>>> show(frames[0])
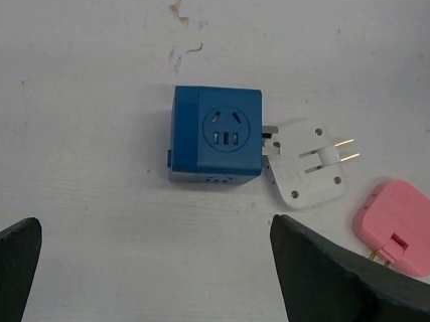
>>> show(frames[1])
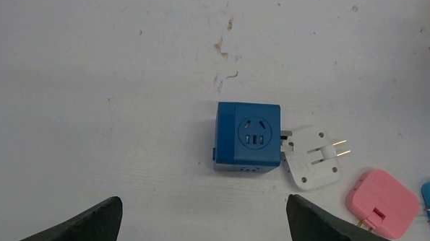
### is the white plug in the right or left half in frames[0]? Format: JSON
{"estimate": "right"}

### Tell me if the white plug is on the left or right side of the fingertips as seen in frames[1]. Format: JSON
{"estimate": "right"}

